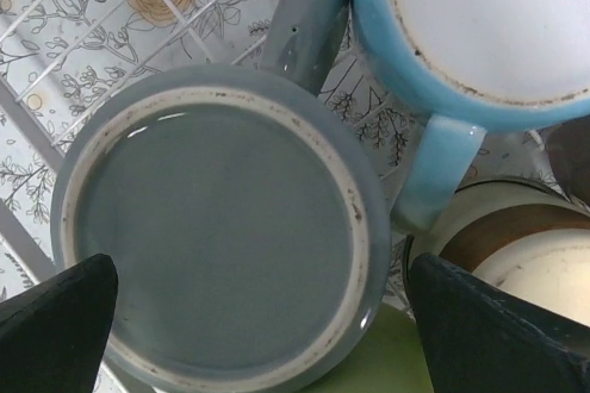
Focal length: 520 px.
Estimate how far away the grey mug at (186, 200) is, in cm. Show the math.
Actual size ≈ 9.4 cm
Opposite edges: (51, 225), (372, 168)
Apparent size = √((372 − 51)² + (225 − 168)²) = 326 px
Depth = focal length × actual size ÷ apparent size = 520 × 9.4 ÷ 326 = 15.0 cm
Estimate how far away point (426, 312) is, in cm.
13.5
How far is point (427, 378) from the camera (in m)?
0.164
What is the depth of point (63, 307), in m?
0.112
